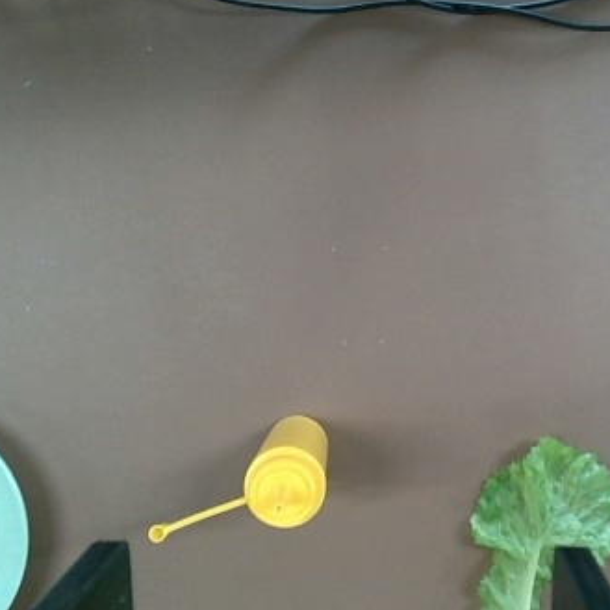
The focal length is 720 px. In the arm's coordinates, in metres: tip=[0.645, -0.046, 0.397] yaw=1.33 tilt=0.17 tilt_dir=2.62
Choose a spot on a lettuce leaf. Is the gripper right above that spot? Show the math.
Lettuce leaf: at (553, 497)
Where the gripper would land: (354, 404)
Gap right in the picture ~ 0.154 m
Gap up in the picture ~ -0.074 m
Picture right, in the arm's axes = (cos(yaw), sin(yaw)) = (cos(1.33), sin(1.33)) = (0.238, 0.971)
Picture up, in the arm's axes = (-sin(yaw), cos(yaw)) = (-0.971, 0.238)
Move = gap right * picture right + gap up * picture up = 0.154 * (0.238, 0.971) + (-0.074) * (-0.971, 0.238) = (0.109, 0.132) m
Goal = tip + move = (0.645, -0.046) + (0.109, 0.132) = (0.754, 0.086) m
Distance to move = sqrt(0.109**2 + 0.132**2) = 0.171 m
Lined up (within 0.02 m)? 0.171 >= 0.02, so no
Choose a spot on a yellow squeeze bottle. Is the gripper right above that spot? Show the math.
Yellow squeeze bottle: at (286, 473)
Where the gripper would land: (354, 404)
Gap right in the picture ~ -0.038 m
Gap up in the picture ~ -0.026 m
Picture right, in the arm's axes = (cos(yaw), sin(yaw)) = (cos(1.33), sin(1.33)) = (0.238, 0.971)
Picture up, in the arm's axes = (-sin(yaw), cos(yaw)) = (-0.971, 0.238)
Move = gap right * picture right + gap up * picture up = -0.038 * (0.238, 0.971) + (-0.026) * (-0.971, 0.238) = (0.016, -0.043) m
Goal = tip + move = (0.645, -0.046) + (0.016, -0.043) = (0.661, -0.089) m
Distance to move = sqrt(0.016**2 + (-0.043)**2) = 0.046 m
Lined up (within 0.02 m)? 0.046 >= 0.02, so no
